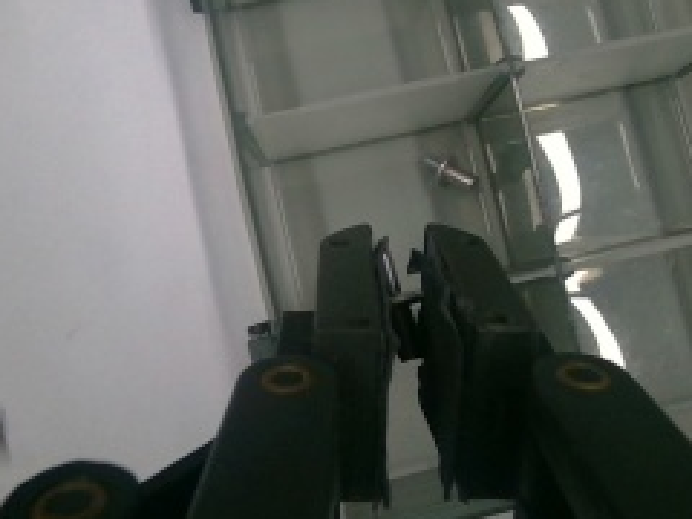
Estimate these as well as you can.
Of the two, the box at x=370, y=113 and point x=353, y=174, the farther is point x=353, y=174.
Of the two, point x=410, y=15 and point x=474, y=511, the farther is point x=410, y=15.
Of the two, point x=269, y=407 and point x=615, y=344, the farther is point x=615, y=344.
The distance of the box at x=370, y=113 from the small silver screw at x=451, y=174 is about 1.4 in.
